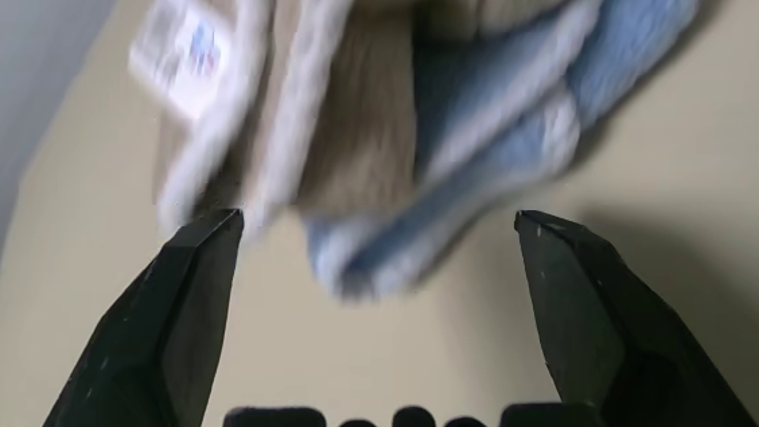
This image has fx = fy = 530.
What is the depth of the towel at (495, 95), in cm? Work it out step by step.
True size ≈ 5.1 cm
Edges: (457, 44), (556, 174)
Apparent size = √((556 - 457)² + (174 - 44)²) = 163 px
Depth = focal length × true size / apparent size = 530 × 5.1 / 163 = 16.6 cm
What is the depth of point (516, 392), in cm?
16.5
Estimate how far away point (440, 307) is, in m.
0.20
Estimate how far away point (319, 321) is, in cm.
24.4
